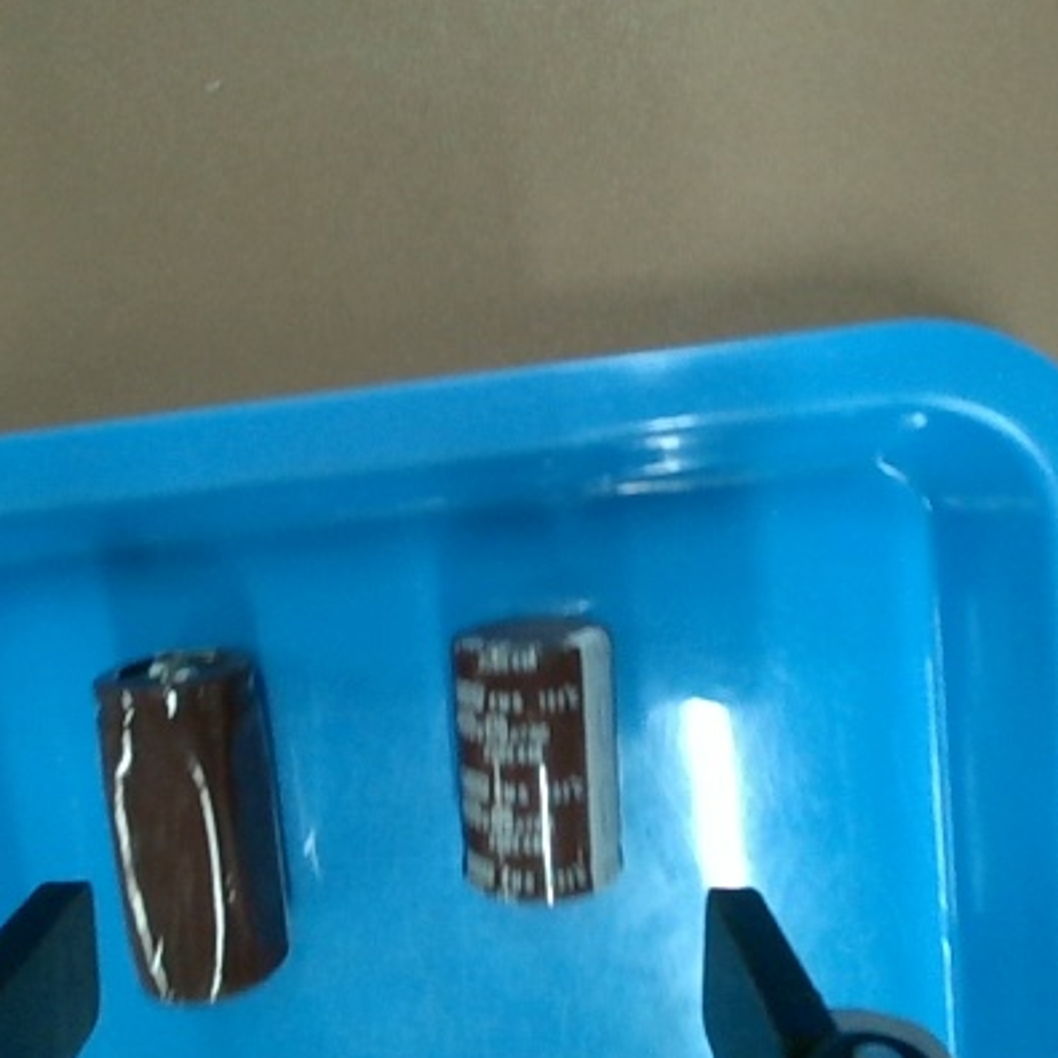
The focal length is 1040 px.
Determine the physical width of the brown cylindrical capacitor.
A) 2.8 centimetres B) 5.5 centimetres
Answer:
A)
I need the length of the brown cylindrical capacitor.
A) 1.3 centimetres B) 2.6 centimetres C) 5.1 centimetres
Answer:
C)
